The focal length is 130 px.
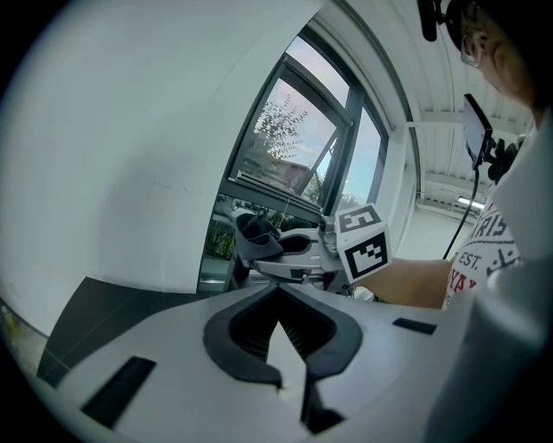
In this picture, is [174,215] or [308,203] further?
[308,203]

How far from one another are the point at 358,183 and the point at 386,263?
1.37m

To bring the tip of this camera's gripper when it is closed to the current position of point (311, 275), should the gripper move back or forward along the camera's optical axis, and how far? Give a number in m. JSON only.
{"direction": "forward", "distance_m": 0.061}

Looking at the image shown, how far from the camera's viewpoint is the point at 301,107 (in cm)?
67.6

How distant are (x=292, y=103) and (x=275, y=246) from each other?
88.6cm

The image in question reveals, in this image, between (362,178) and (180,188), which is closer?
(180,188)

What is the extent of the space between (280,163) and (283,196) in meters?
0.19

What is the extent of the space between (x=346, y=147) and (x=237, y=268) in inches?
43.81

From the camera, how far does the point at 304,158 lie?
0.78m

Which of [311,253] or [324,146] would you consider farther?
[324,146]

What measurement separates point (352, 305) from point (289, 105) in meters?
0.94

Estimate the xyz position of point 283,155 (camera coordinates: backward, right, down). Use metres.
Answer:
(-0.701, 0.038, -0.369)

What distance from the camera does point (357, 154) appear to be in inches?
43.65

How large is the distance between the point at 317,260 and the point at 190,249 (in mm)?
307

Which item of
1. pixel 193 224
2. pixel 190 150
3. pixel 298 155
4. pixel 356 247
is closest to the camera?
pixel 356 247

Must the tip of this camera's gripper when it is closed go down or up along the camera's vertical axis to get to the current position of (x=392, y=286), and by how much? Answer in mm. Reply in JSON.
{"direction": "down", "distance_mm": 52}

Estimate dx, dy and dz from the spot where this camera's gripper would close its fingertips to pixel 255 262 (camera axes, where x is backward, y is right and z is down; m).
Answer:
(-0.083, -0.041, 0.012)

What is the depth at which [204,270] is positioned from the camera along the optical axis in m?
0.75

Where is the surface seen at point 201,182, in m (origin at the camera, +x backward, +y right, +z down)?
(-0.275, -0.176, -0.086)

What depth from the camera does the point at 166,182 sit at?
9.19 inches

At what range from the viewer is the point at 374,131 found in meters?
1.25

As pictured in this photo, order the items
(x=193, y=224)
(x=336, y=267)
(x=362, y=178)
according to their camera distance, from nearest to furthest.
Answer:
(x=336, y=267), (x=193, y=224), (x=362, y=178)

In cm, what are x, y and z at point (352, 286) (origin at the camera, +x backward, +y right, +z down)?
(-17.0, 11.4, 10.2)

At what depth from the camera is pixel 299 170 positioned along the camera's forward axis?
2.554 feet

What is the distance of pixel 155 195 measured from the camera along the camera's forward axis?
0.23 metres

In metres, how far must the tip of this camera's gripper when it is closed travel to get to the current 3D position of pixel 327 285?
0.10

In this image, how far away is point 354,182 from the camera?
1.18 metres
